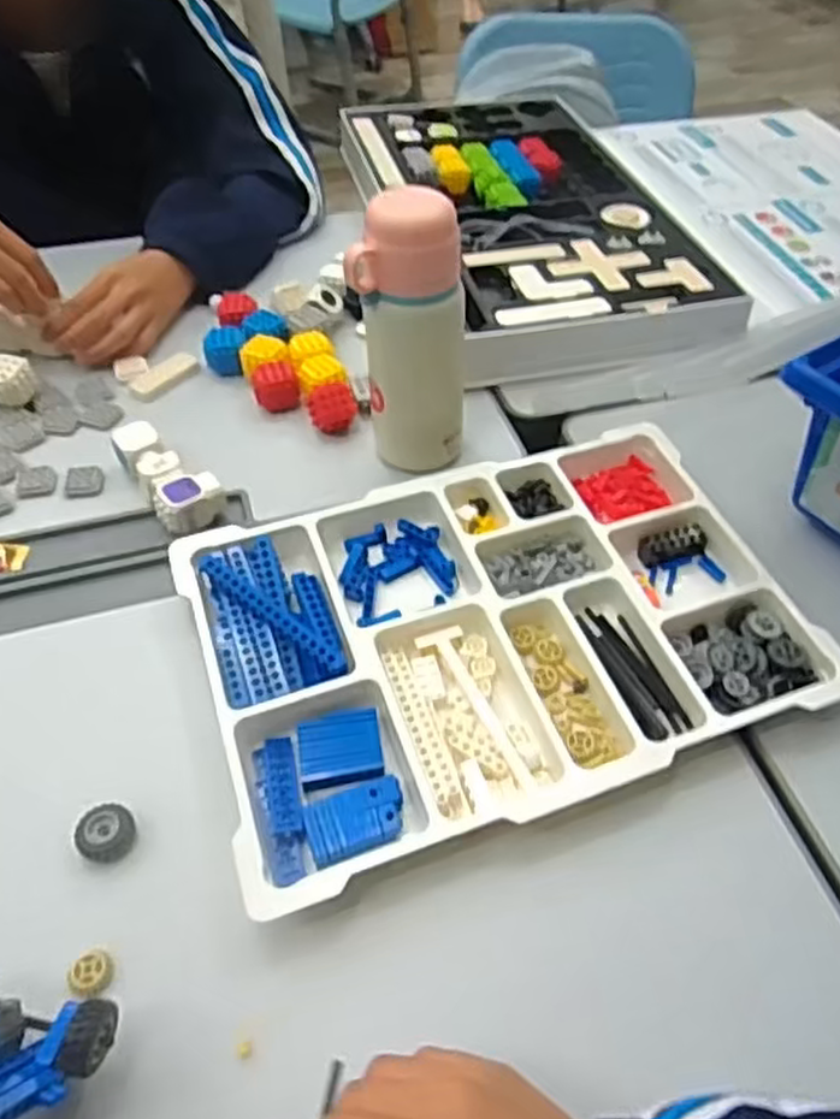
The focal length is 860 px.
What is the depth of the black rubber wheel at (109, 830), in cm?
47.2
